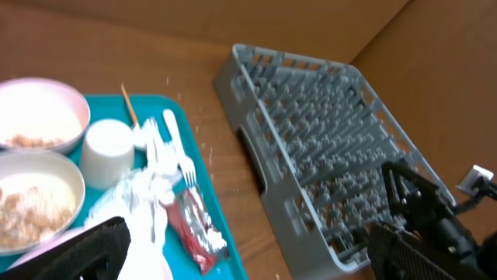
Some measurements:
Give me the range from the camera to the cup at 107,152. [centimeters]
Somewhere near 31.2 cm.
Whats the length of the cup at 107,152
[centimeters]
10.0 cm end to end.
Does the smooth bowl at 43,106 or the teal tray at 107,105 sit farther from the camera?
The teal tray sits farther back.
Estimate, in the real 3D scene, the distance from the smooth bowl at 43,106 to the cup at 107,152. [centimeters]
Just about 14.9 cm.
